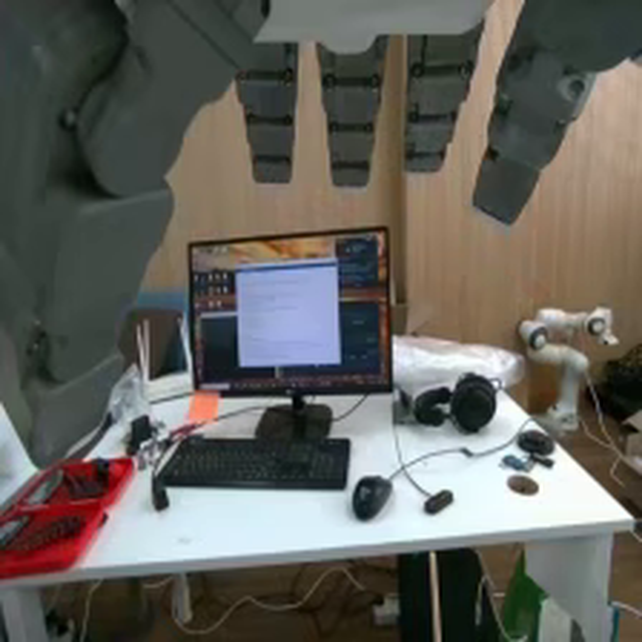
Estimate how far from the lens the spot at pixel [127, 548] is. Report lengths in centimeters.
71.1 cm.
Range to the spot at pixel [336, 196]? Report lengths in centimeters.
255.5 cm.
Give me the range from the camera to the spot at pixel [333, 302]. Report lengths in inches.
39.1 in.
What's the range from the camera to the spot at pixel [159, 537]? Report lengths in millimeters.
733 mm.
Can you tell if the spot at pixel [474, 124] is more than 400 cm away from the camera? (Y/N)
N.
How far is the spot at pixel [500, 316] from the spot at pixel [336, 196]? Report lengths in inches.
47.1 in.
